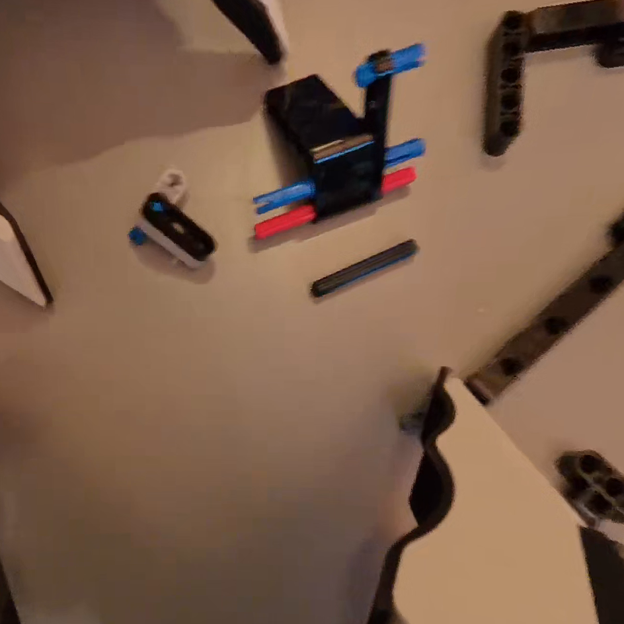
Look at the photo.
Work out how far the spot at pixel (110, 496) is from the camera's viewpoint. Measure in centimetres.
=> 13.3
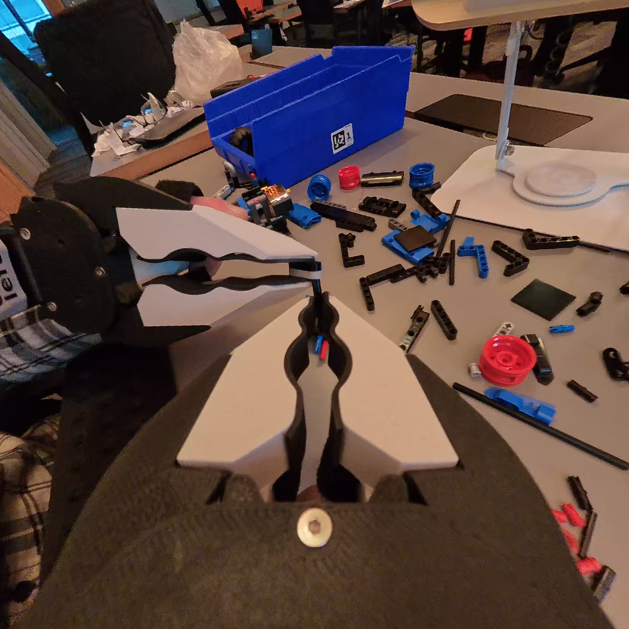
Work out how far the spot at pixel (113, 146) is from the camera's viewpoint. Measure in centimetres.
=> 68.6
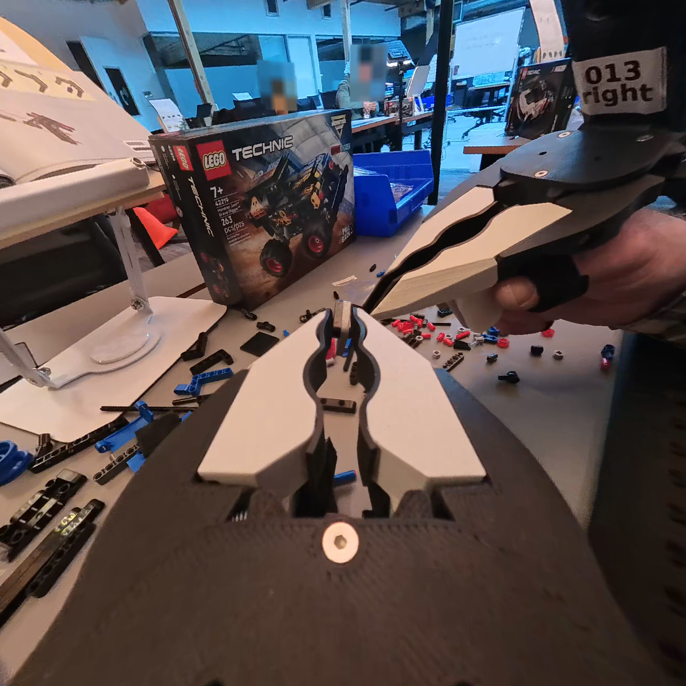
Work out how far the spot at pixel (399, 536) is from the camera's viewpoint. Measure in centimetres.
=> 5.0
